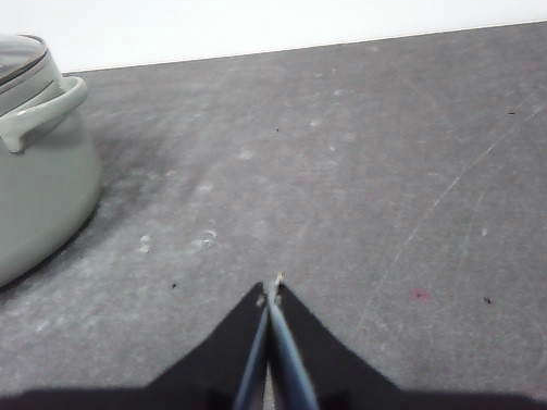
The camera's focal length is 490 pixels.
The camera sees point (169, 395) at a depth of 6 centimeters.
The straight-line distance between point (294, 16) and point (501, 114) is 38 centimeters.
Point (169, 395) and point (381, 16) sit about 73 centimeters from each other.
